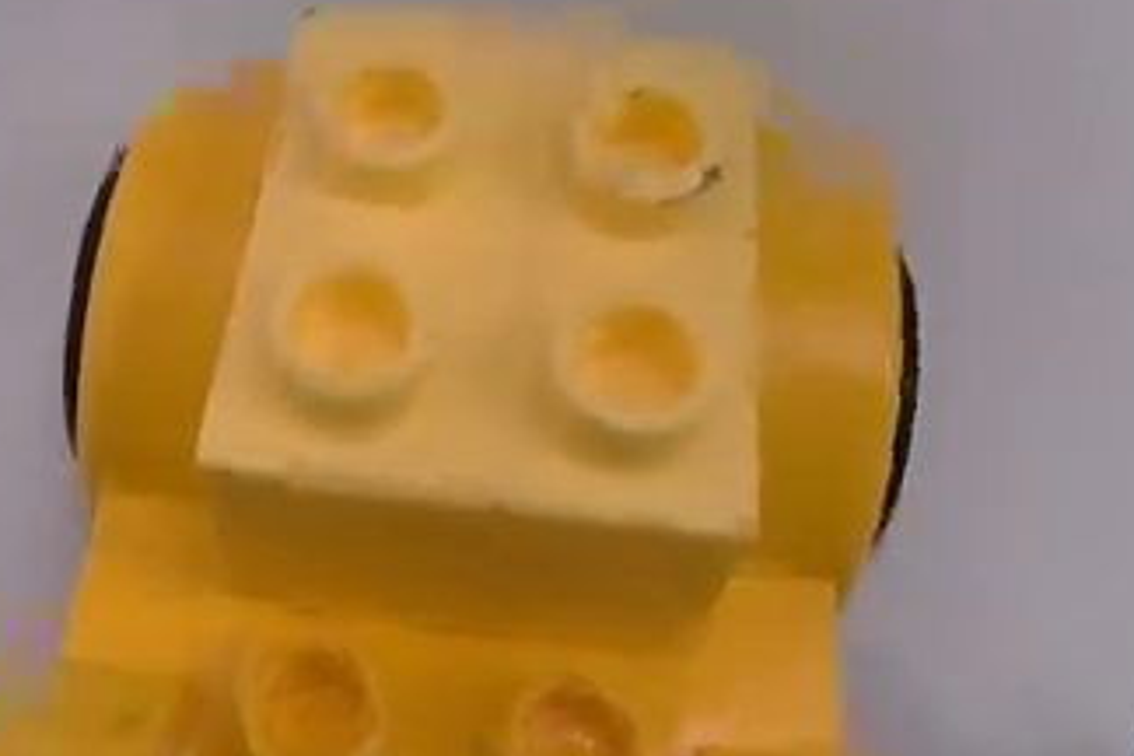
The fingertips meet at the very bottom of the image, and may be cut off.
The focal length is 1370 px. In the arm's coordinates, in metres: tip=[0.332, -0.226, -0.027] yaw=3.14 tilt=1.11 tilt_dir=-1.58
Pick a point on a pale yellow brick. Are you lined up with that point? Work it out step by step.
Pale yellow brick: at (484, 281)
Going straight down, the gripper lands at: (492, 736)
Gap right in the picture ≈ -0.001 m
Gap up in the picture ≈ 0.017 m
Picture right, in the arm's axes = (cos(yaw), sin(yaw)) = (cos(3.14), sin(3.14)) = (-1.000, 0.002)
Picture up, in the arm's axes = (-sin(yaw), cos(yaw)) = (-0.002, -1.000)
Move = gap right × picture right + gap up × picture up = -0.001 × (-1.000, 0.002) + 0.017 × (-0.002, -1.000) = (0.001, -0.017) m
Goal = tip + move = (0.332, -0.226) + (0.001, -0.017) = (0.333, -0.243) m
Length of the move = √(0.001² + (-0.017)²) = 0.017 m
Lined up (within 0.02 m)? 0.017 < 0.02, so yes
